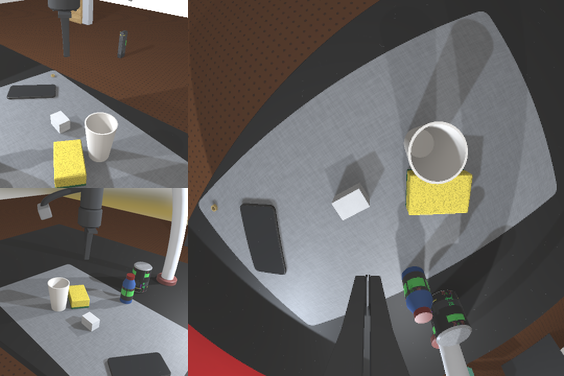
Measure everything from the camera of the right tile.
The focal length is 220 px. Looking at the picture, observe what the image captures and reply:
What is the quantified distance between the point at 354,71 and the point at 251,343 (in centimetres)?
81.7

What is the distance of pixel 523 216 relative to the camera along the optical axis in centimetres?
38.3

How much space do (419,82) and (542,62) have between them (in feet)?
0.875

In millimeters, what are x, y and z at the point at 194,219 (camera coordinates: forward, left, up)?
(366, 402, -71)

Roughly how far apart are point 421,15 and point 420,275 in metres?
0.452

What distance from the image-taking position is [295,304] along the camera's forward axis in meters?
0.438

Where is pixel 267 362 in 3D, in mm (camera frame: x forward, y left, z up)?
(550, 391, -631)

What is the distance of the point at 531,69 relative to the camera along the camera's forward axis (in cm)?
29.2

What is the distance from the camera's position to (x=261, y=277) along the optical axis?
412mm

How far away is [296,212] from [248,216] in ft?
0.328

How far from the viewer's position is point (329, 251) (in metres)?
0.391

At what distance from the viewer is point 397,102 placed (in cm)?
31.3

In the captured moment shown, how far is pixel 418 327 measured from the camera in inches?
18.67

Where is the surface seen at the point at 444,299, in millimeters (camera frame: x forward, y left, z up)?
(403, -143, -233)

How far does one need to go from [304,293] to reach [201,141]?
42.42 inches

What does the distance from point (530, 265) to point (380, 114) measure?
498mm

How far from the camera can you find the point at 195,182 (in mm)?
1005

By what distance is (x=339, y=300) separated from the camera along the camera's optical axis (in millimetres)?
432
